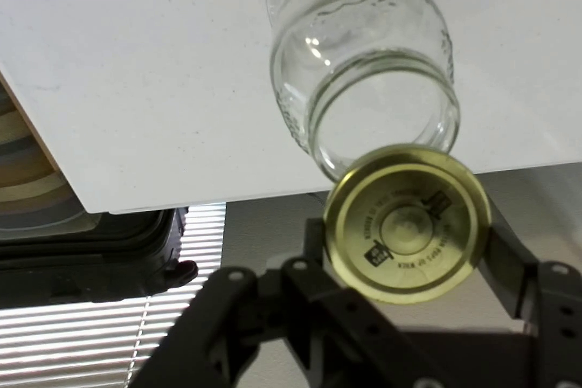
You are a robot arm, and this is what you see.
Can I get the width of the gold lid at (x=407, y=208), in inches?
Just about 2.5 in.
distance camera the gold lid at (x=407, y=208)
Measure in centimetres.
Looks like 15.5 cm.
